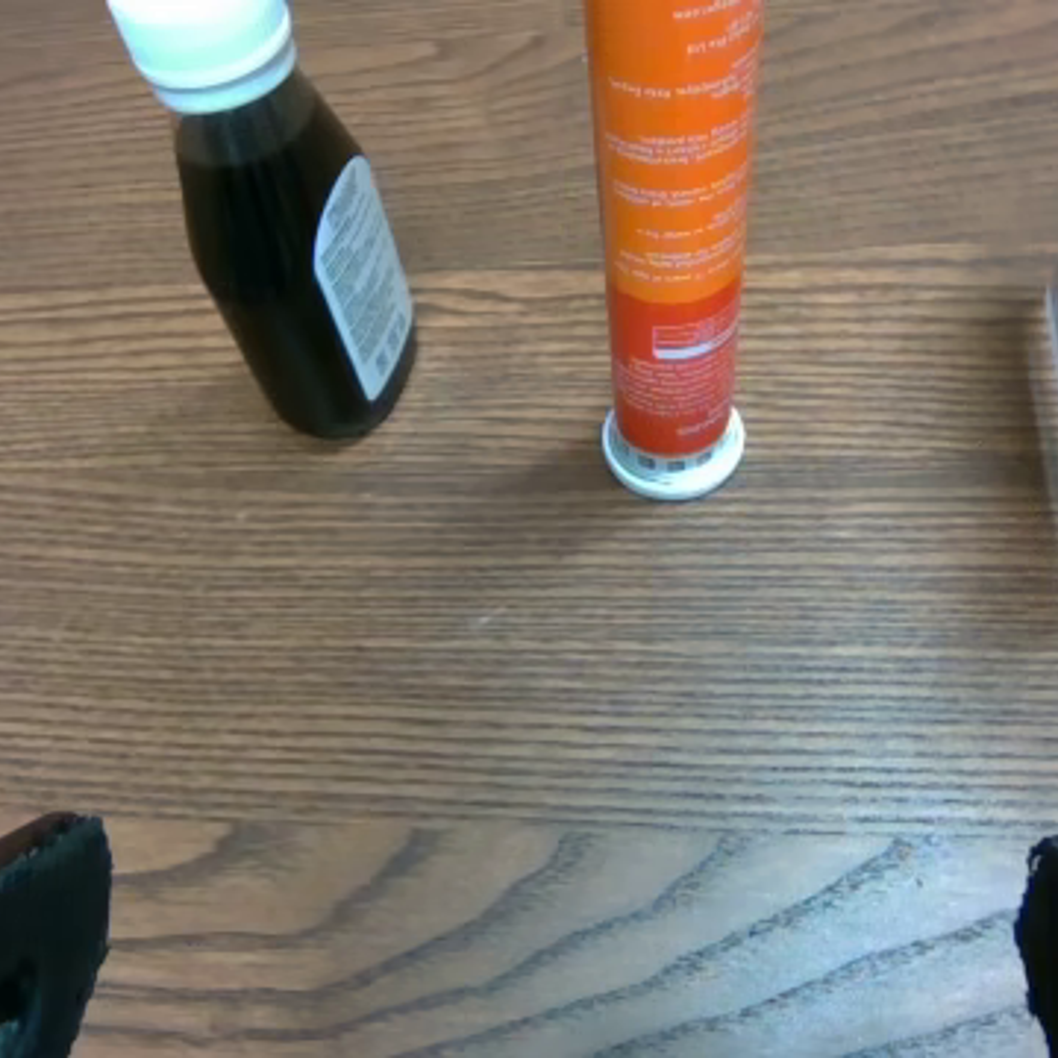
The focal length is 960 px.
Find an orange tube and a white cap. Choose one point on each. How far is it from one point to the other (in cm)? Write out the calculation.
Orange tube: pixel (671, 45), depth ~ 13.7 cm
White cap: pixel (210, 45), depth ~ 16.8 cm
Difference across the image ~ 8.0 cm
Depth difference = 16.8 - 13.7 = 3.1 cm
Total distance = sqrt(difference across the image**2 + depth difference**2) = sqrt(8.0**2 + 3.1**2) = 8.6 cm
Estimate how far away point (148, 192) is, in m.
0.316
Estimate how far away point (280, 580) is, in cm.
22.9
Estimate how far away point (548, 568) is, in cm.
22.3
